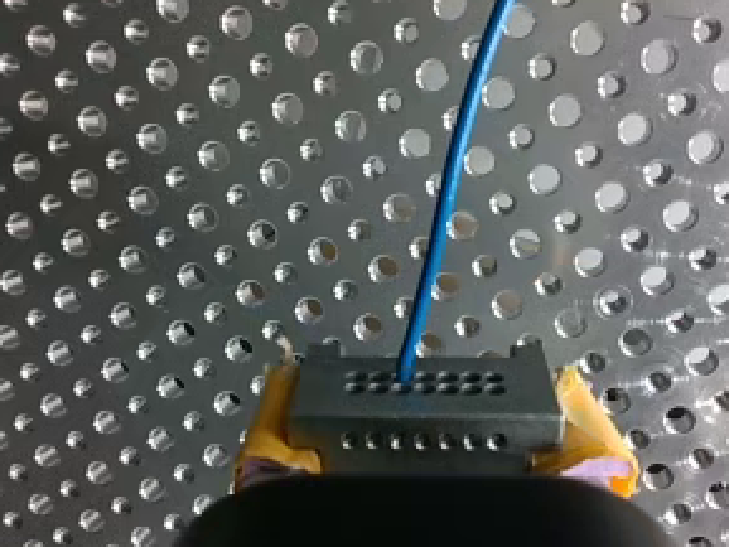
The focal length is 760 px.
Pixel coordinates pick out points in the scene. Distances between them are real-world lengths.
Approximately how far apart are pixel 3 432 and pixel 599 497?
25.4 centimetres

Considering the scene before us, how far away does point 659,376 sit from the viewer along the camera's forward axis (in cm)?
22.9

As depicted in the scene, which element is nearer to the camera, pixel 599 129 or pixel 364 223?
pixel 599 129

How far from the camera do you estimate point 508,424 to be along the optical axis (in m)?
0.111

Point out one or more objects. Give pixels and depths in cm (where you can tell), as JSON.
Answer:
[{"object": "blue cable", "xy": [450, 190]}, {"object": "dark grey connector", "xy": [427, 391], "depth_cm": 11.9}]

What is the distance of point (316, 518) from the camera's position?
77 mm

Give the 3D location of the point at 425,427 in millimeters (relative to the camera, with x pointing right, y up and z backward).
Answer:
(9, -23, -112)

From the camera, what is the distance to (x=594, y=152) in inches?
8.65

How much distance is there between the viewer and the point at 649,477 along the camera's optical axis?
0.237 m

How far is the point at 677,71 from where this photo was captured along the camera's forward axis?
0.208 meters

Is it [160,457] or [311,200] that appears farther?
[160,457]

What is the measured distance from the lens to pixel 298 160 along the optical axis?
23.5cm

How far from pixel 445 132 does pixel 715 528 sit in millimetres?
151

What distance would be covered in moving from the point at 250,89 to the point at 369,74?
3.7cm

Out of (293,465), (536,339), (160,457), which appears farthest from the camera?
(160,457)

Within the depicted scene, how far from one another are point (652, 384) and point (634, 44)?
0.332 feet

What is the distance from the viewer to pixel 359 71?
0.740 ft

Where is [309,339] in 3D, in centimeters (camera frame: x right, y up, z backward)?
(-1.8, -2.1, -24.8)
